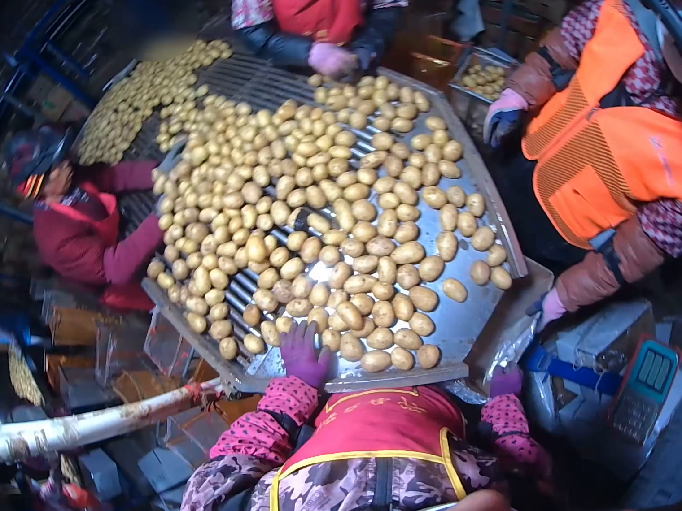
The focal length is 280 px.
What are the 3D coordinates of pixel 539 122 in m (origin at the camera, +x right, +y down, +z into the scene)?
(0.483, -0.329, 0.488)

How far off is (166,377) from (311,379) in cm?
68.7

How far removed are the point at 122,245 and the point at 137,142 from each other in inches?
23.42

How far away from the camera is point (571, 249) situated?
0.56m

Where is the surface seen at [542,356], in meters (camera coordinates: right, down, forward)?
(0.809, 0.406, 0.837)

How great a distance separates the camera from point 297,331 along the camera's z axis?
0.59 meters

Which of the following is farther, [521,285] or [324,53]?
[521,285]

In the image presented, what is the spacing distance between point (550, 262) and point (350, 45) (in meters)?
0.96

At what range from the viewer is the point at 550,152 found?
1.451 ft

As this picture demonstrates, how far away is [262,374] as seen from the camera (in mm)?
646

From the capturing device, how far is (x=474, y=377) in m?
0.75

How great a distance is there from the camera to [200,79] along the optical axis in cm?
87.4

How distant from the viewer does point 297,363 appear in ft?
1.82

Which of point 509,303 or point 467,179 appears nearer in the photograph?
point 467,179

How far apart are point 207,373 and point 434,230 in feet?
2.76

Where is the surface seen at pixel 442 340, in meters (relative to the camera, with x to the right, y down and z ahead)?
(0.237, 0.198, 0.595)

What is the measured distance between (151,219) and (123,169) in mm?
293

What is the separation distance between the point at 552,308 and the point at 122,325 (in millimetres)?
2396

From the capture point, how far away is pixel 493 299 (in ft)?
1.92

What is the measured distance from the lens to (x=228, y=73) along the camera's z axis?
2.852 feet

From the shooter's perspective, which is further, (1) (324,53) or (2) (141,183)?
(2) (141,183)
